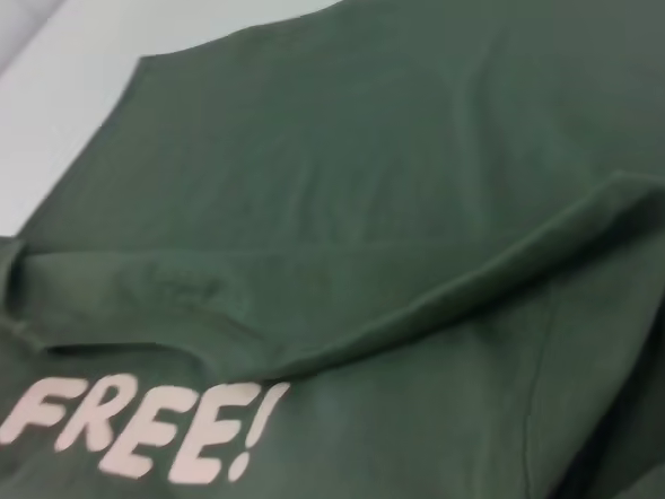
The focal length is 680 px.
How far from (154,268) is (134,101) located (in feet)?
0.949

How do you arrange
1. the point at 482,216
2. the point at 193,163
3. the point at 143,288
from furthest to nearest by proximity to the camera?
the point at 193,163 > the point at 143,288 > the point at 482,216

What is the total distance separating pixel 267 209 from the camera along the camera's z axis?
465 mm

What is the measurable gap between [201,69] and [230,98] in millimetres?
81

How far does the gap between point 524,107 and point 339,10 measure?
234 millimetres

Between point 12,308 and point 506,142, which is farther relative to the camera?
point 12,308

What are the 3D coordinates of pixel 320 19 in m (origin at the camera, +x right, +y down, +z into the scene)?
(-0.011, -0.197, 0.592)

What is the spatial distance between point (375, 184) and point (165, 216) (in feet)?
0.581

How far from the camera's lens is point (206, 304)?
1.369 ft

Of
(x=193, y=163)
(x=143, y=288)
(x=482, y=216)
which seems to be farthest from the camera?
(x=193, y=163)

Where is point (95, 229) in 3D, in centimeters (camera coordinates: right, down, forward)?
(-18.9, -1.6, 55.1)

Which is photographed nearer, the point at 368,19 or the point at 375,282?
the point at 375,282

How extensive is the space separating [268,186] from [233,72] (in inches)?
7.21

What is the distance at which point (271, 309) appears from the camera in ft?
1.293

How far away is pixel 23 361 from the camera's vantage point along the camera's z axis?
460 millimetres

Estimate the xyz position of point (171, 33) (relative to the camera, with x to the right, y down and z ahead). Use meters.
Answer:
(-0.170, -0.228, 0.730)

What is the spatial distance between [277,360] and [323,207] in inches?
4.61

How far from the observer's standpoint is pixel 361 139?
0.468 meters

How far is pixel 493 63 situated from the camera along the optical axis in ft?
1.482

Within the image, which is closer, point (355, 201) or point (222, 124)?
point (355, 201)

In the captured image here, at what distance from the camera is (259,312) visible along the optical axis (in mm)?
396

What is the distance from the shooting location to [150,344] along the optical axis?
42.0 centimetres

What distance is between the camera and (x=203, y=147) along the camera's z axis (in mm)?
559
